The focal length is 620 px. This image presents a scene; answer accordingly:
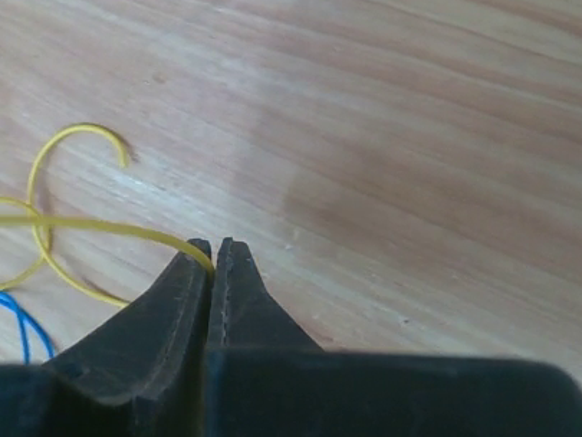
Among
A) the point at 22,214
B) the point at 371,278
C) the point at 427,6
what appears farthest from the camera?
the point at 22,214

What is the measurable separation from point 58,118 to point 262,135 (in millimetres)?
66

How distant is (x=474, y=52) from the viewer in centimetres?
14.1

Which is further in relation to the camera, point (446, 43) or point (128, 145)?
point (128, 145)

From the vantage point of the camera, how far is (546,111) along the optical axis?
0.141 metres

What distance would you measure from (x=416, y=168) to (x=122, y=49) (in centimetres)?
8.6

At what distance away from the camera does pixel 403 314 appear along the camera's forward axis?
16.8 centimetres

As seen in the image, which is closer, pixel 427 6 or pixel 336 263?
pixel 427 6

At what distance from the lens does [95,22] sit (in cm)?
16.6

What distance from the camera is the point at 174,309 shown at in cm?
9.7

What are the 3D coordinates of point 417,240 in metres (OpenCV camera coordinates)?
(0.031, 0.005, 0.160)

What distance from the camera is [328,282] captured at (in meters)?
0.172

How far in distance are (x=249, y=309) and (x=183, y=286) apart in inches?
0.63

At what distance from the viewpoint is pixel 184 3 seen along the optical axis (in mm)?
157

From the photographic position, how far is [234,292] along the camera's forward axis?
106mm

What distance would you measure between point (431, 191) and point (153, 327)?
0.287 ft

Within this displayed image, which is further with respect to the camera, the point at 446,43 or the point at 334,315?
the point at 334,315

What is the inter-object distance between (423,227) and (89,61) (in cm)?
10.3

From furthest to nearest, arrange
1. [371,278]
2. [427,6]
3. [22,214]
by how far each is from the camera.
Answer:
[22,214] > [371,278] > [427,6]

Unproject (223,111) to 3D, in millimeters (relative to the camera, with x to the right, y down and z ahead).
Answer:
(-18, -29, 164)

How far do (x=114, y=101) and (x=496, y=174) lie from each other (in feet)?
0.343

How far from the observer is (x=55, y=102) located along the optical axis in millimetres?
180

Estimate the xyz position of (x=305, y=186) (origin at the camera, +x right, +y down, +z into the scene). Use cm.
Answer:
(0.3, -0.9, 16.4)
